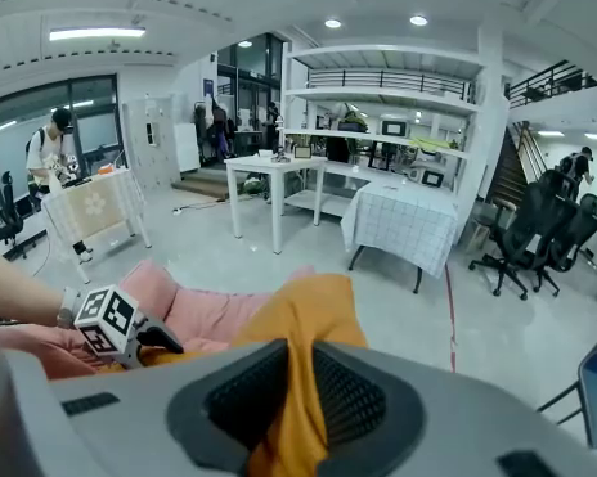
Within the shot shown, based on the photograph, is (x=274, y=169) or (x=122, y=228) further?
(x=122, y=228)

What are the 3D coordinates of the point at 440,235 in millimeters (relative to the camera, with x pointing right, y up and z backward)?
(831, 23, -981)

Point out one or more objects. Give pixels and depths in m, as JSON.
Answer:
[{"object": "checked cloth", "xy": [398, 224], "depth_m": 1.129}]

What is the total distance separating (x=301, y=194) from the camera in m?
2.584

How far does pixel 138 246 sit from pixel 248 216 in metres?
1.271

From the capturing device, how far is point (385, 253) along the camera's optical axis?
5.616 ft

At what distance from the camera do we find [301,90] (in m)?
1.699

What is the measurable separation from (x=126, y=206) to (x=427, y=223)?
2.279 meters

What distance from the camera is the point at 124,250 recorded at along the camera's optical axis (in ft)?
5.198

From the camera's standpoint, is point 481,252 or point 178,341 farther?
point 481,252

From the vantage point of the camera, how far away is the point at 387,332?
1011mm

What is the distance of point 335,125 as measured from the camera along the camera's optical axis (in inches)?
82.11

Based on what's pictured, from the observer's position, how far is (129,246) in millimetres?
1648

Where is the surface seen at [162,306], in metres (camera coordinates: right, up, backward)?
(-0.429, -0.210, -0.519)

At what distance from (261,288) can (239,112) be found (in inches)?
209.41

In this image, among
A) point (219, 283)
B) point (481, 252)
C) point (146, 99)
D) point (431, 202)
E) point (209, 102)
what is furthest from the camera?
point (209, 102)

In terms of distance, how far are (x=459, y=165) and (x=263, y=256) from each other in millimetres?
2303

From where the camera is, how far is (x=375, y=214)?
1185 mm
